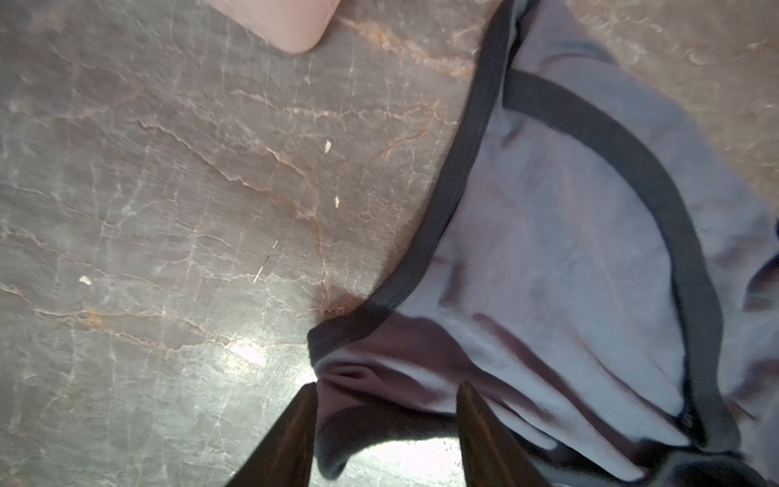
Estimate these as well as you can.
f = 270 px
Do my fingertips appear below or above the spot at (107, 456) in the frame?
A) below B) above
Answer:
B
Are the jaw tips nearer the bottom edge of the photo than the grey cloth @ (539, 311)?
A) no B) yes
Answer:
B
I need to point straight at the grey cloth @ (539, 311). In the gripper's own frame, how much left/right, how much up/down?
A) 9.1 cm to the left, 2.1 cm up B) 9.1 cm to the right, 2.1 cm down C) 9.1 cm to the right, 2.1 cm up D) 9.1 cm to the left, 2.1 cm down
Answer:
B
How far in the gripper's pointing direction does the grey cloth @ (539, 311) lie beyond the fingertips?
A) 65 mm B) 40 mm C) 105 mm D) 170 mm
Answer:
A
